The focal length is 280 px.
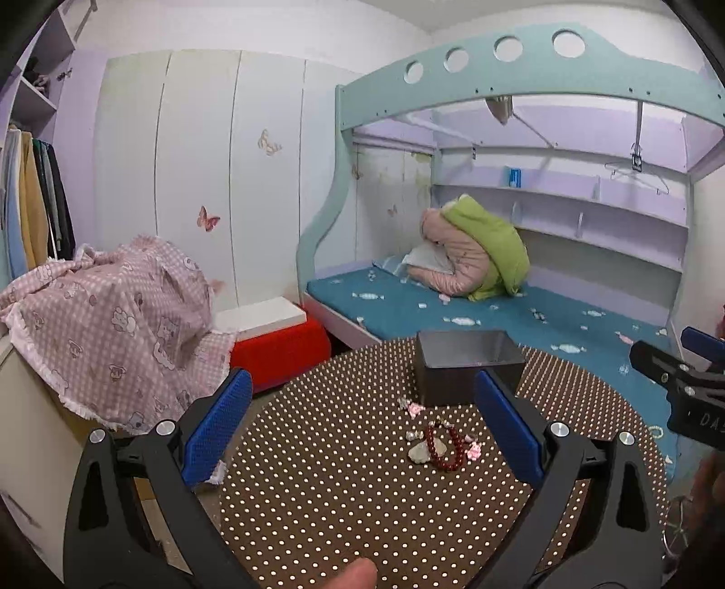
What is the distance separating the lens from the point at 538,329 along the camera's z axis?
107.7cm

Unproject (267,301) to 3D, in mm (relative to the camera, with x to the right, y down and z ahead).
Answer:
(-535, 58, 1496)

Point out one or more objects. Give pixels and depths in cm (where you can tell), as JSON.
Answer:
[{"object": "grey metal box", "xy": [469, 369], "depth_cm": 31.6}, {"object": "brown polka-dot cloth", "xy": [345, 476], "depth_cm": 24.0}, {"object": "red bead bracelet", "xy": [447, 446]}, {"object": "teal mattress", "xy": [521, 317], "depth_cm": 119.3}, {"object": "pale stone", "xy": [419, 452], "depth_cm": 26.1}]

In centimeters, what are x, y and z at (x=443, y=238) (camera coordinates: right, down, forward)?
(45.2, -30.1, 150.2)

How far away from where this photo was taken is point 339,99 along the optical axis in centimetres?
138.6

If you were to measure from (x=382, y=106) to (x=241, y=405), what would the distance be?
1421 millimetres

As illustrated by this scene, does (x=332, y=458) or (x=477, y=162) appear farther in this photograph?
(x=477, y=162)

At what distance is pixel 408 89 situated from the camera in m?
0.988

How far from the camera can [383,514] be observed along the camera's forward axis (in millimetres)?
195

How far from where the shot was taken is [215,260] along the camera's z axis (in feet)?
4.250

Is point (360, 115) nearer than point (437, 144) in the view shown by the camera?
Yes

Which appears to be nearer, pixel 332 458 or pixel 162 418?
pixel 332 458

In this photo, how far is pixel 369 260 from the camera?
1908mm

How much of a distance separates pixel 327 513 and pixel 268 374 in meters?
1.159

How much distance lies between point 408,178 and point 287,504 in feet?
6.715

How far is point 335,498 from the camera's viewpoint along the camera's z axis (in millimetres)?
215

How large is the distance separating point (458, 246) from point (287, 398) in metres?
1.293

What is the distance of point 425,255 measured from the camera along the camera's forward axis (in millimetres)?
1606
